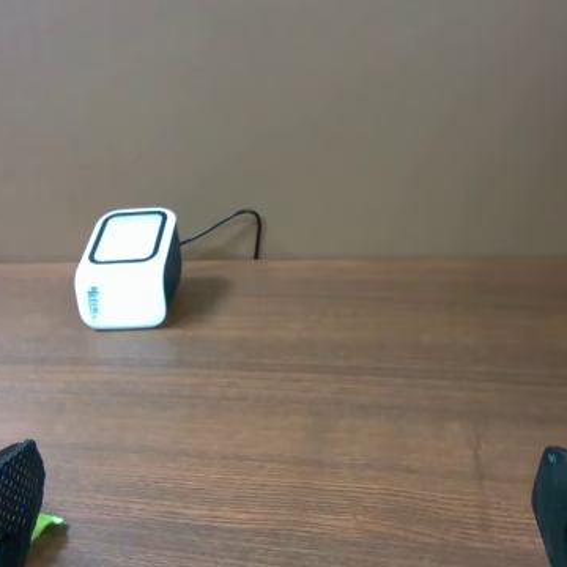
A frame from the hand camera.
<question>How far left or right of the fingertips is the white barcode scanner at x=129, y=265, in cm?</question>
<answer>left: 15.5</answer>
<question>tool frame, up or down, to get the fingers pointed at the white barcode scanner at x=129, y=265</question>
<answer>down</answer>
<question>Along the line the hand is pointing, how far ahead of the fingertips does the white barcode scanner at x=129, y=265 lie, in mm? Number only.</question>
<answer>381</answer>
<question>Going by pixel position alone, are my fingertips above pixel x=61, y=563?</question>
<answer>yes</answer>
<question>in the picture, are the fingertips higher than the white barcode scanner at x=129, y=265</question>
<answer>no</answer>
